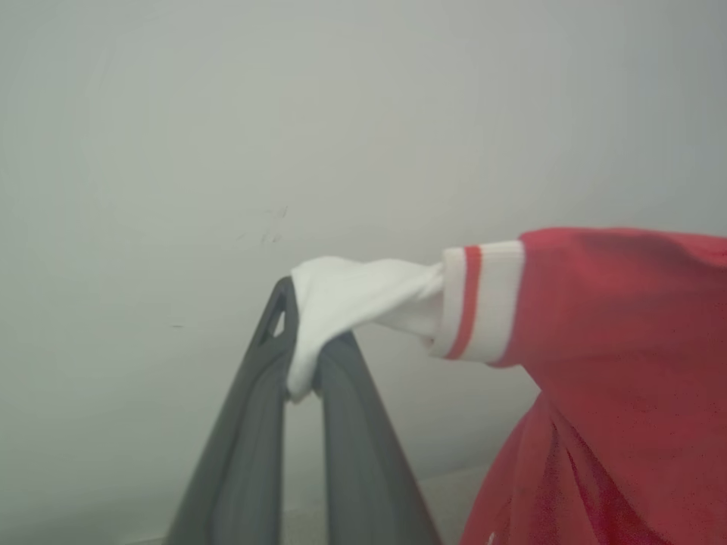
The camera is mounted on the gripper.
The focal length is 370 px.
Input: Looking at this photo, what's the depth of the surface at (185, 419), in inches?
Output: That's 17.2 inches.
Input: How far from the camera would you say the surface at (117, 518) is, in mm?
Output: Roughly 448 millimeters.
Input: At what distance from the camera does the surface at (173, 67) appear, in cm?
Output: It's 30.9 centimeters away.
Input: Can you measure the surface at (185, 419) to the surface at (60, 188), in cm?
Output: Looks like 30.0 centimeters.
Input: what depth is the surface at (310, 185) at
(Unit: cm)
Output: It's 38.0 centimeters away.
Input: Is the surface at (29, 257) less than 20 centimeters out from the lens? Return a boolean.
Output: False
